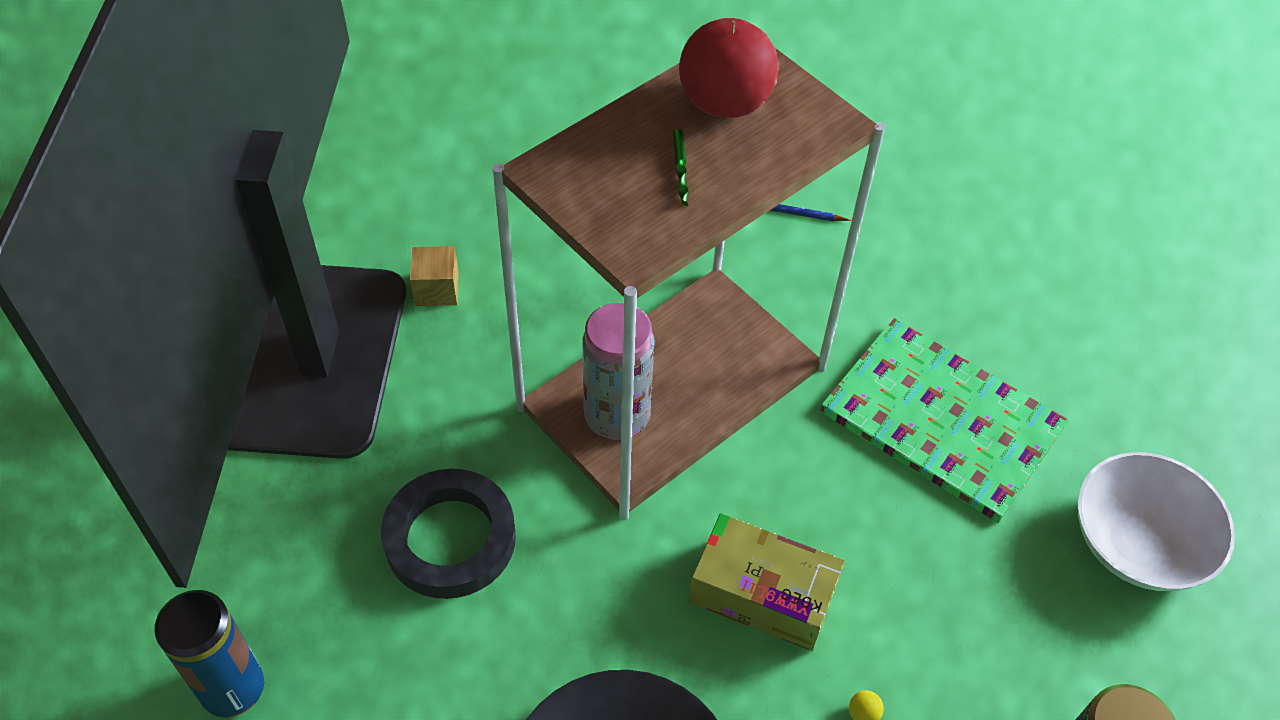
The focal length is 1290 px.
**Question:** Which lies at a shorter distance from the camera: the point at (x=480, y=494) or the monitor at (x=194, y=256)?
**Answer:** The monitor at (x=194, y=256) is nearer the lens.

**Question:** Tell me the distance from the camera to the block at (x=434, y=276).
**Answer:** About 125.8 cm from the camera.

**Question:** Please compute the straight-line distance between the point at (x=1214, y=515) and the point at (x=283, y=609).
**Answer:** It comes to 81.5 cm.

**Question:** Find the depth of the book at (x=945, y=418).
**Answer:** Approximately 121.2 cm.

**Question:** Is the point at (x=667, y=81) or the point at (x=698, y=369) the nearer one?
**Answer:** The point at (x=667, y=81), by the look of it.

